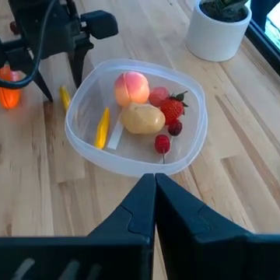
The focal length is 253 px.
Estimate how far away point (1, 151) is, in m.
0.331
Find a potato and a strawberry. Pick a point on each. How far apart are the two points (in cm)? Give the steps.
Potato: pixel (143, 117), depth ≈ 33.8 cm
Strawberry: pixel (173, 108), depth ≈ 35.7 cm
Offset in the image plane ≈ 4.6 cm
Depth offset = 35.7 - 33.8 = 1.9 cm
Total distance = √(offset in the image plane² + depth offset²) = √(4.6² + 1.9²) = 5.0 cm
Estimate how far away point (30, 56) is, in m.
0.313
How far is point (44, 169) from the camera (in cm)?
32.1
